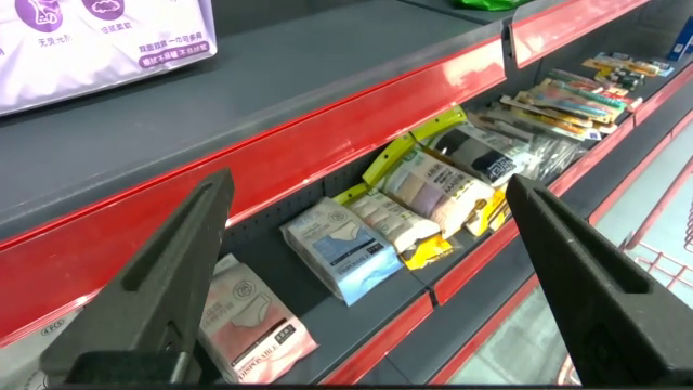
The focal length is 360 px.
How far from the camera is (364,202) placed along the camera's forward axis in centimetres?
73.1

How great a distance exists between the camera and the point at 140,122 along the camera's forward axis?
0.687ft

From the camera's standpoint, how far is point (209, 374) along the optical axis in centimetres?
50.4

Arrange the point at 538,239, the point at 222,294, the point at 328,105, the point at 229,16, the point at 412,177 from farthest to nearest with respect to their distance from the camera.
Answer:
the point at 412,177
the point at 222,294
the point at 229,16
the point at 328,105
the point at 538,239

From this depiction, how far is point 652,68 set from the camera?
1181mm

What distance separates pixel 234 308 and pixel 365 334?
20.9 centimetres

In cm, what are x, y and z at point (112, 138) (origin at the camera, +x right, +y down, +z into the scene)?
(-13.1, -3.6, 19.9)

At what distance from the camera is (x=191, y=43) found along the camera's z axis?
9.30 inches

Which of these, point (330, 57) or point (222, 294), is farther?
point (222, 294)

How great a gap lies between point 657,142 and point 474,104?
1076 mm

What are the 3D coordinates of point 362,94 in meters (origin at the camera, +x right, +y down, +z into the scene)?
(0.011, -0.072, 0.240)

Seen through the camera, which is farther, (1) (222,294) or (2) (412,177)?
(2) (412,177)

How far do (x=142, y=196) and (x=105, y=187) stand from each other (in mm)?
16

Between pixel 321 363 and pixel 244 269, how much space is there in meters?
0.209

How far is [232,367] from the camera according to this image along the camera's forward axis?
1.598 feet

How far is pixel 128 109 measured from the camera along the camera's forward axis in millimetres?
222

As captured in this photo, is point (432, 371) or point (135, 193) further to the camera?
point (432, 371)

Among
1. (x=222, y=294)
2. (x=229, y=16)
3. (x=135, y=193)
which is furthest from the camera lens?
(x=222, y=294)

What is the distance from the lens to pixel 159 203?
18.3cm

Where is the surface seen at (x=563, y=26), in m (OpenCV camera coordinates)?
(0.226, -0.182, 0.366)

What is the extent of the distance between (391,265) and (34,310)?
50.8 cm

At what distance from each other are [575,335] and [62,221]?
204mm

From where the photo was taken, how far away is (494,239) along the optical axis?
0.694 m
